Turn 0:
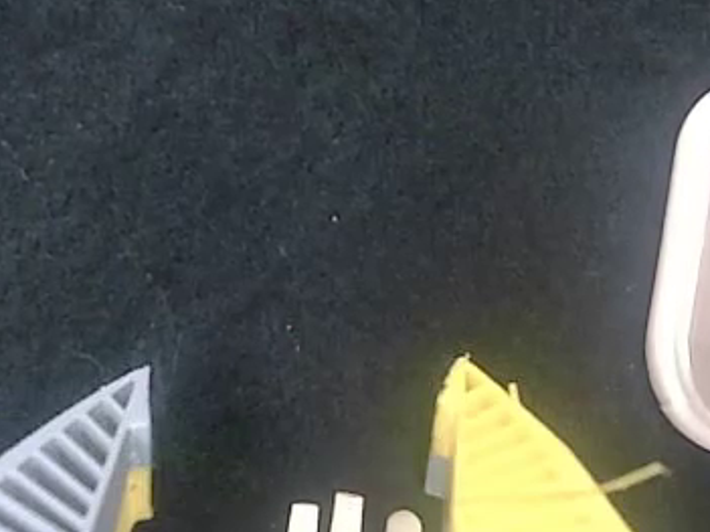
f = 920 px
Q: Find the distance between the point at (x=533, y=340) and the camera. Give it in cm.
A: 17.0cm.
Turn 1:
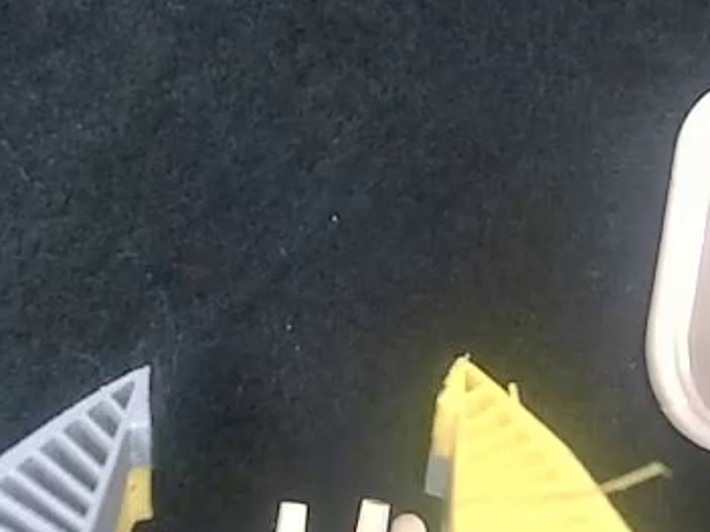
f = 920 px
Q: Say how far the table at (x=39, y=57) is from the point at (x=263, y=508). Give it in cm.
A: 8.4cm.
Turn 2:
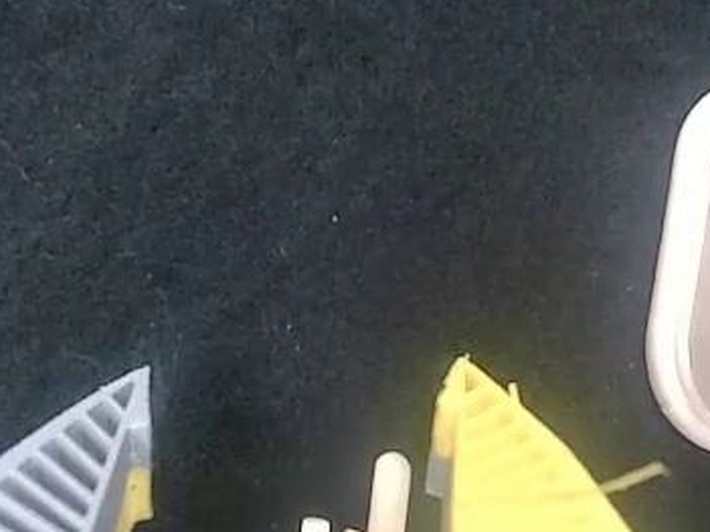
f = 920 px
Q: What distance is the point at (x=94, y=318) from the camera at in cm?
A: 14.7cm.
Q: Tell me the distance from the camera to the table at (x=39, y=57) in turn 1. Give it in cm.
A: 15.1cm.
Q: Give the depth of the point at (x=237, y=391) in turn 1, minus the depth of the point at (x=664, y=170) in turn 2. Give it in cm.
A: -3.1cm.
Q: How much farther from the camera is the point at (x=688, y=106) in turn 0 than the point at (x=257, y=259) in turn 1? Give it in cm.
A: 3.0cm.
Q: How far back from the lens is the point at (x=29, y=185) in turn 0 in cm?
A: 14.7cm.
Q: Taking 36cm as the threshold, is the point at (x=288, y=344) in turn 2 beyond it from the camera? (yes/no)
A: No.
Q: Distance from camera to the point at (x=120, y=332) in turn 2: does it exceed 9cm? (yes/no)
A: Yes.
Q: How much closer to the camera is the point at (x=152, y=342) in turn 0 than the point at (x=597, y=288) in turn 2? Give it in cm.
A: 2.6cm.
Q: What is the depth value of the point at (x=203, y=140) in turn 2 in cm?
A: 15.7cm.
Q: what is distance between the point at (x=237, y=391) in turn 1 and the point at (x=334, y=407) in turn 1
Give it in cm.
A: 1.7cm.
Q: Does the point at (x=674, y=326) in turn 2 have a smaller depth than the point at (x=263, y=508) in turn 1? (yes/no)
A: No.
